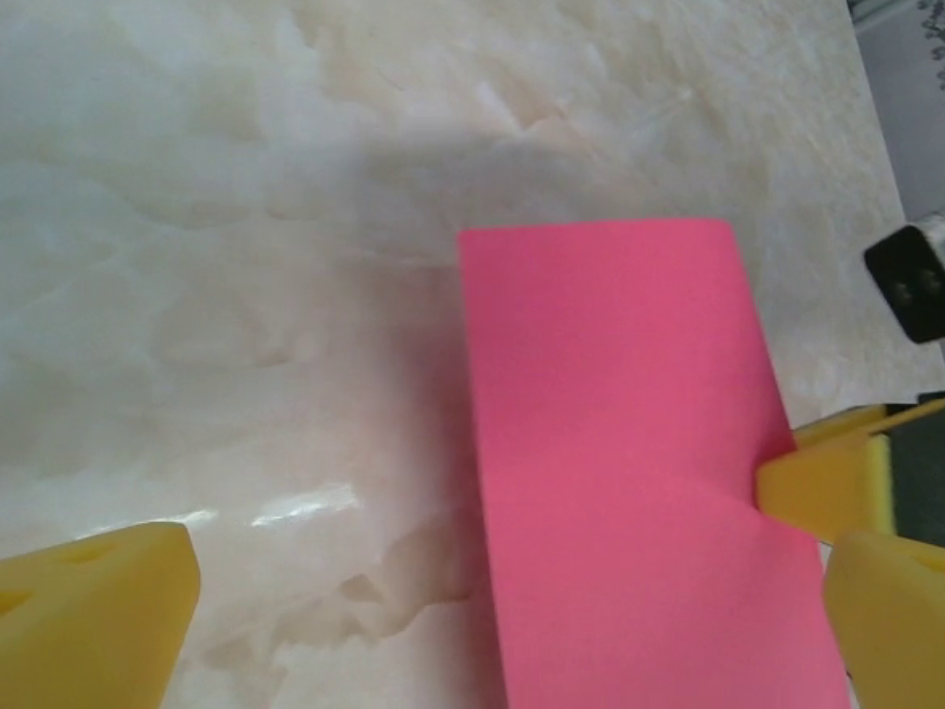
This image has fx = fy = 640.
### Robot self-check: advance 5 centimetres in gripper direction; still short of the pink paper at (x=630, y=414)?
yes

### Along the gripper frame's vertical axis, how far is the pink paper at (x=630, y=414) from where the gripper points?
down 3.2 centimetres

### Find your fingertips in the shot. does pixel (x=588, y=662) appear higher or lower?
lower

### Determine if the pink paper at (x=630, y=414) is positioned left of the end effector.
no

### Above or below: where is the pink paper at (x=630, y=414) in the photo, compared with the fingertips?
above

